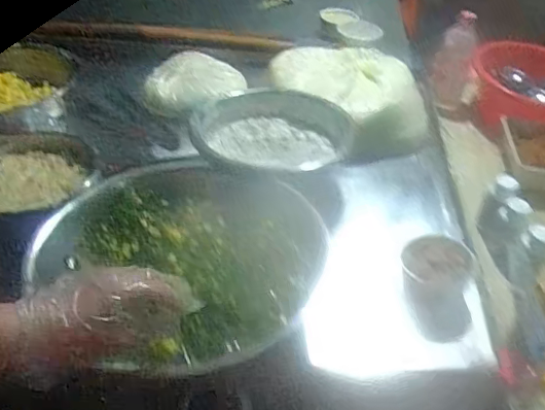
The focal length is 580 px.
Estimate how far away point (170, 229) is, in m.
0.767
